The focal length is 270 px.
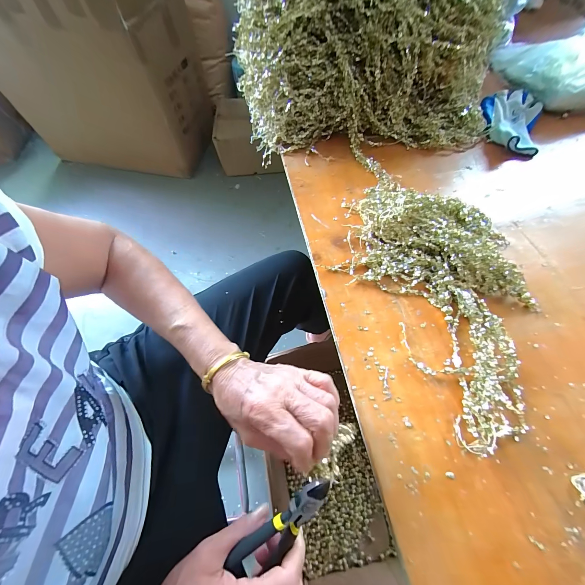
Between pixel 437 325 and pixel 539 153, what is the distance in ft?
1.342

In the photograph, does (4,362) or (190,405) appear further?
(190,405)

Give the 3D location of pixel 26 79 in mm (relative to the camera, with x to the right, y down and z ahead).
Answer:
(-955, -764, 964)

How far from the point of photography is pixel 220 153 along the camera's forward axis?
49.34 inches

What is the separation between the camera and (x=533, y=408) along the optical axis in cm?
28.0

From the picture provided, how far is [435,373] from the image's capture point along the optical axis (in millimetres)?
291

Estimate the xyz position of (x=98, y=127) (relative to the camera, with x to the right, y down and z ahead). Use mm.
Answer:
(-801, -682, 1110)

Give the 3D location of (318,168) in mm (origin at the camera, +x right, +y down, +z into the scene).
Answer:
(46, -215, 467)

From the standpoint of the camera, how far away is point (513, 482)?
0.251 m

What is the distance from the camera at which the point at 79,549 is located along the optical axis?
213 millimetres

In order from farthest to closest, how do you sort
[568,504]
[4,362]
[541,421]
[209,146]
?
1. [209,146]
2. [541,421]
3. [568,504]
4. [4,362]

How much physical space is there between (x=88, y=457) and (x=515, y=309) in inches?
19.05

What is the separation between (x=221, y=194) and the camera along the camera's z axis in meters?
1.240

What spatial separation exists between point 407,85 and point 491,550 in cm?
57.2

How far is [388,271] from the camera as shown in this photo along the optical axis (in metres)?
0.357

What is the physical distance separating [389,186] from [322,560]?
2.799ft

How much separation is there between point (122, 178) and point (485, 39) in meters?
1.487

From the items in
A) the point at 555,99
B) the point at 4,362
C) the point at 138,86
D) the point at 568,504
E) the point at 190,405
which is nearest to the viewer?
the point at 4,362

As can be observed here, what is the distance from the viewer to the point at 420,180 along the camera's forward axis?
1.475 ft

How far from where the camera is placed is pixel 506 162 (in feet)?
1.537

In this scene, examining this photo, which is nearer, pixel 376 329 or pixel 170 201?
pixel 376 329

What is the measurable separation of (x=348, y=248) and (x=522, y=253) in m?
0.238

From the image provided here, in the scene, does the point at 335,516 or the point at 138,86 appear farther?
the point at 138,86
